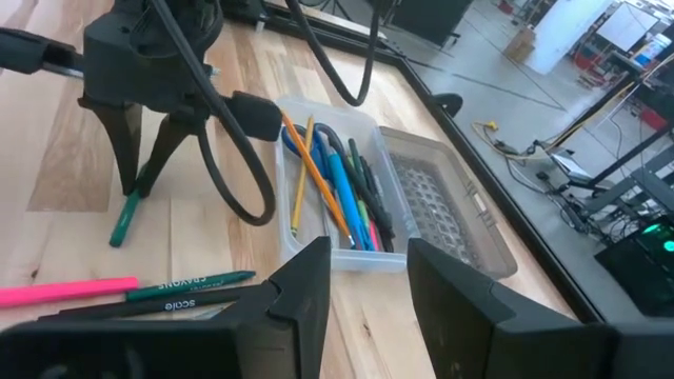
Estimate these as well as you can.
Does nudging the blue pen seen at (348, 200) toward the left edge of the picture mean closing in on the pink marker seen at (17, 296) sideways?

yes

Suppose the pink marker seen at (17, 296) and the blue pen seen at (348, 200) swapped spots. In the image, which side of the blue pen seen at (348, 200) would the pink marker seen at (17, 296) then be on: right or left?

right

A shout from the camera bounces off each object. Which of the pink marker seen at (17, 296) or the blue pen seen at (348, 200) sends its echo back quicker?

the pink marker

